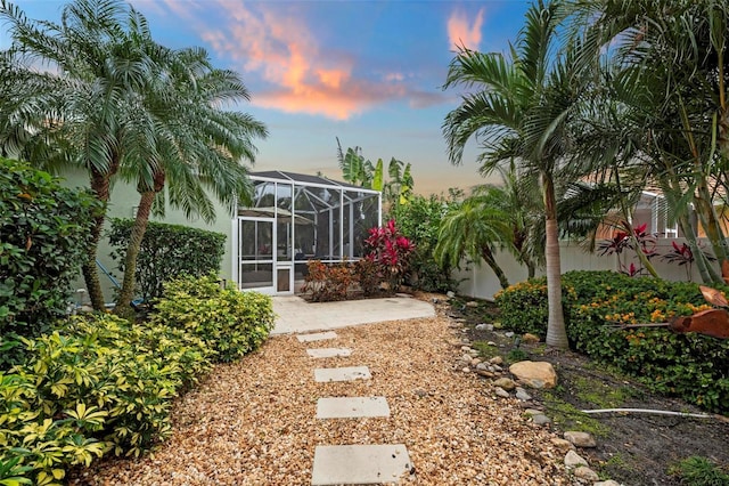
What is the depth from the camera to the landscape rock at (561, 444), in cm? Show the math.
Edges: (551, 437), (570, 450)
Real size across the view ≈ 16.7 cm
Size in pixels = √((570 − 551)² + (450 − 437)²) = 23 px
Focal length ≈ 340 px
Depth = focal length × real size ÷ size in pixels = 340 × 16.7 ÷ 23 = 246.9 cm
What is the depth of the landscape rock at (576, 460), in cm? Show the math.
Edges: (568, 451), (588, 467)
Real size across the view ≈ 17.3 cm
Size in pixels = √((588 − 568)² + (467 − 451)²) = 26 px
Depth = focal length × real size ÷ size in pixels = 340 × 17.3 ÷ 26 = 226.2 cm
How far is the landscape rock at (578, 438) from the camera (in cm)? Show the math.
Edges: (564, 437), (595, 441)
Real size across the view ≈ 24.1 cm
Size in pixels = √((595 − 564)² + (441 − 437)²) = 31 px
Depth = focal length × real size ÷ size in pixels = 340 × 24.1 ÷ 31 = 264.3 cm
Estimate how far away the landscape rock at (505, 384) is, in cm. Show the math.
Edges: (495, 380), (515, 388)
Real size across the view ≈ 22.6 cm
Size in pixels = √((515 − 495)² + (388 − 380)²) = 22 px
Depth = focal length × real size ÷ size in pixels = 340 × 22.6 ÷ 22 = 349.3 cm
